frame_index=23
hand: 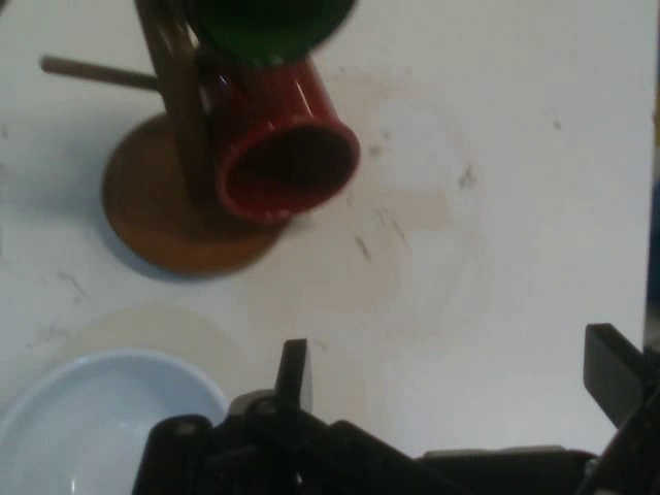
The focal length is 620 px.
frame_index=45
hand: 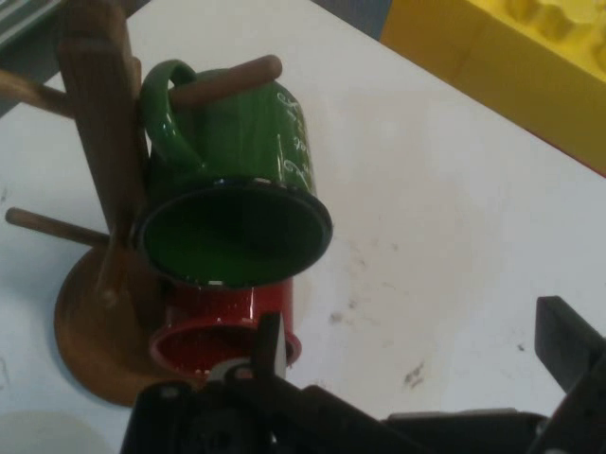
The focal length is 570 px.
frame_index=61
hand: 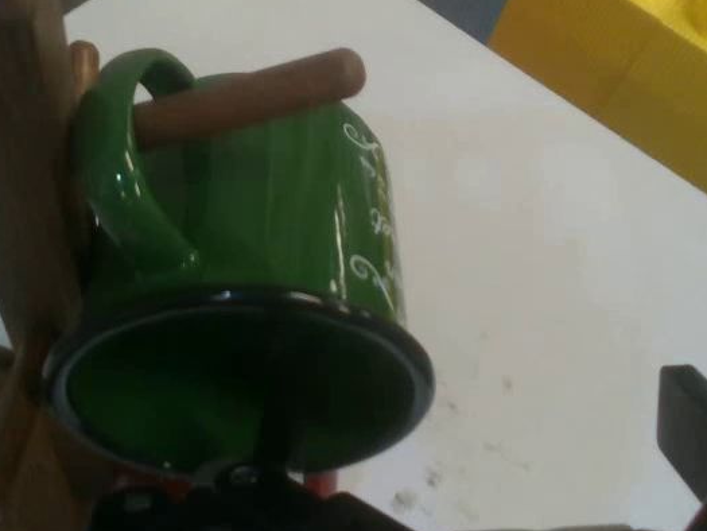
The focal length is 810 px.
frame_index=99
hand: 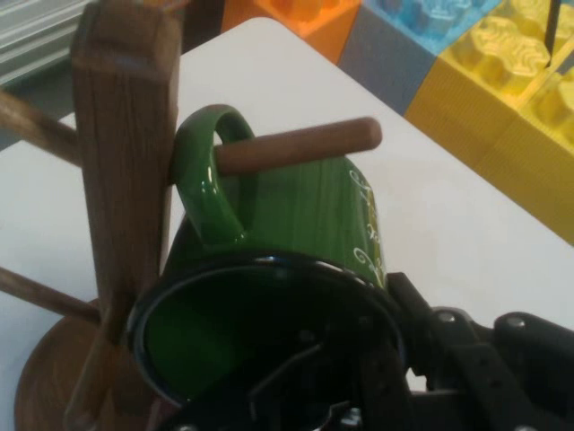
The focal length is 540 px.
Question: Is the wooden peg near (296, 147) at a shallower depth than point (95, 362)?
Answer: Yep

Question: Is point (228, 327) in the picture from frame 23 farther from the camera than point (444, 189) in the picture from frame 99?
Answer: Nope

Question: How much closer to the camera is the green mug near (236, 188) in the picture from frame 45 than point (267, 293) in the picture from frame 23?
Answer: 23.7 cm

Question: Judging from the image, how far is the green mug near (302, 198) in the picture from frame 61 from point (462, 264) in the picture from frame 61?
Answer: Approx. 32.8 cm

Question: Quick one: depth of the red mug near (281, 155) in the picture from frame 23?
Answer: Approx. 46.0 cm

